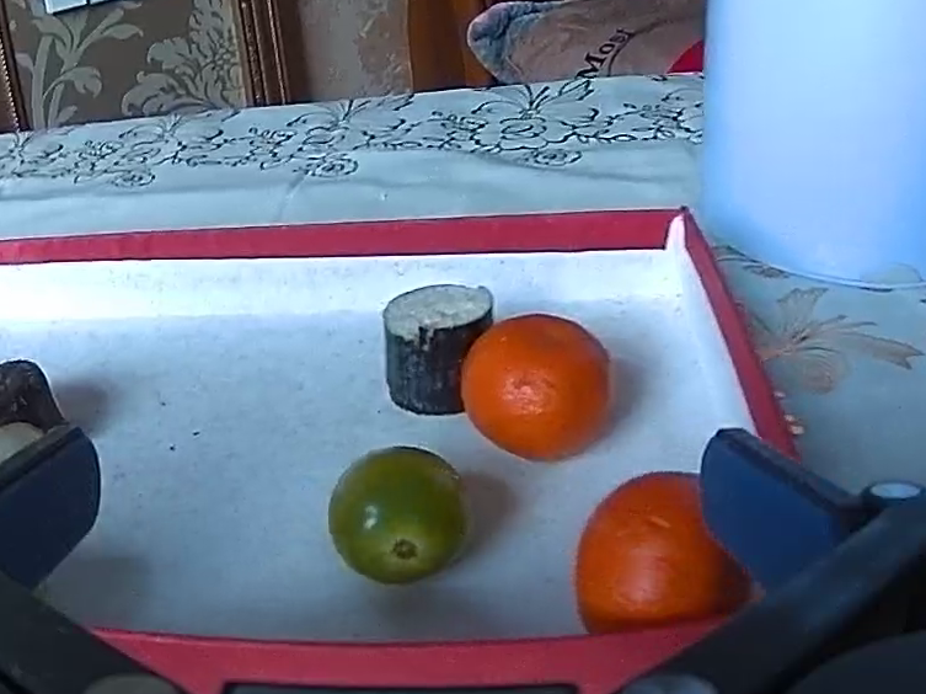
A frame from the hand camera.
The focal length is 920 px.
bigger irl: the tangerine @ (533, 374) or the kettle? Answer: The kettle
In the image, to move the kettle to the tangerine, is the direction down or up? Answer: Down
Is the green fruit @ (396, 501) too wide to grasp if the fingers open to 1 centimeter? Return a boolean. Answer: True
If the tangerine @ (533, 374) marks the destination, how far should the green fruit @ (396, 501) travel left/right, up/down and forward/back as the camera sees it? Answer: Right: 3.6 centimeters, up: 2.3 centimeters, forward: 3.6 centimeters
